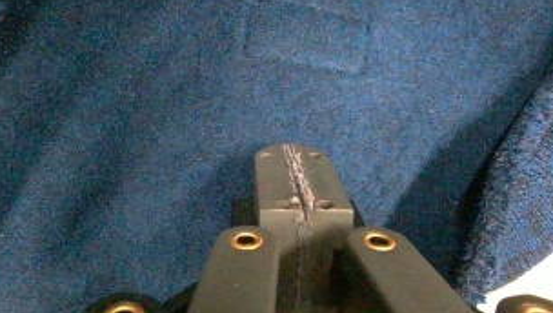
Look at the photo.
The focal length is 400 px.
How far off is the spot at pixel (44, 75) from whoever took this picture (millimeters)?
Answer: The depth is 115 mm.
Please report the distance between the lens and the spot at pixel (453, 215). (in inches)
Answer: I'd estimate 5.6 in.
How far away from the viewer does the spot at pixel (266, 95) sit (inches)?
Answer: The spot at pixel (266, 95) sits about 5.2 in away.
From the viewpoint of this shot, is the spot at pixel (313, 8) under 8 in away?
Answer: Yes
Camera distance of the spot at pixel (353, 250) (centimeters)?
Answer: About 7.1 cm from the camera.
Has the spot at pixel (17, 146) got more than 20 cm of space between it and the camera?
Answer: No
